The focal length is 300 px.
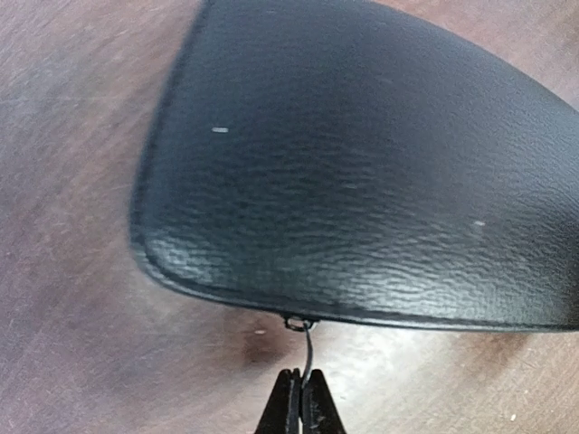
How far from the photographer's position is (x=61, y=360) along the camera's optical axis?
10.1 centimetres

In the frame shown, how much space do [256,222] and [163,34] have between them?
0.285ft

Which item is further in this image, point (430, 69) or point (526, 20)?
point (526, 20)

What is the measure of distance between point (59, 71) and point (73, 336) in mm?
116

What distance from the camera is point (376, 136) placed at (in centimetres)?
8.9

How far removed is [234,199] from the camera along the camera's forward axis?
89mm

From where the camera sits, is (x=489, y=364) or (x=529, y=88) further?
(x=489, y=364)

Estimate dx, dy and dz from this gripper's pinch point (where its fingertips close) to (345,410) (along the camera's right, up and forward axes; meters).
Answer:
(0.020, -0.028, 0.022)

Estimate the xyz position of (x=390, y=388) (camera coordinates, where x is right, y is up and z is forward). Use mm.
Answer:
(41, -71, 117)

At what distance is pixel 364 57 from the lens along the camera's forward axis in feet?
0.29

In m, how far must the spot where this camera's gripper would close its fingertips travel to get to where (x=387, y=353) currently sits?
0.04

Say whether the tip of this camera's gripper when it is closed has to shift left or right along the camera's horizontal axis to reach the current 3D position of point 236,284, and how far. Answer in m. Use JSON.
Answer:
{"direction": "left", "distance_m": 0.020}

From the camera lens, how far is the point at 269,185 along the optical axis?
8.8 cm

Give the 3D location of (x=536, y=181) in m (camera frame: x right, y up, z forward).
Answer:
(0.100, 0.019, 0.099)

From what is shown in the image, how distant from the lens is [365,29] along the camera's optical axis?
0.290ft

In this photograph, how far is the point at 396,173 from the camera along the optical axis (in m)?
0.09

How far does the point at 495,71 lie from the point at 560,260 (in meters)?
0.09

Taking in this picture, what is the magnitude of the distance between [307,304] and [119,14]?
0.14 meters

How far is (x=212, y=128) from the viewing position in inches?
3.44

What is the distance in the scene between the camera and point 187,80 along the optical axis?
8.8 cm

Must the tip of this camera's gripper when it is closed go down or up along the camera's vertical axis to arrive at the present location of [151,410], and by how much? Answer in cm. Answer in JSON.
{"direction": "down", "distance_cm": 2.9}

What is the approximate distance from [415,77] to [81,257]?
0.14 meters

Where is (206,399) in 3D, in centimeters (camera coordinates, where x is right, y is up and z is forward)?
(-3.8, -7.2, 10.9)

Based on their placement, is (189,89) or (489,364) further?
(489,364)

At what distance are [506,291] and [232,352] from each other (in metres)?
0.11
